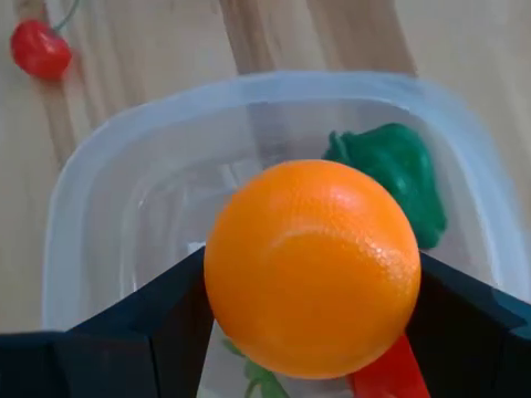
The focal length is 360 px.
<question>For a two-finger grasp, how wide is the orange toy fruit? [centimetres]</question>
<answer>4.9</answer>
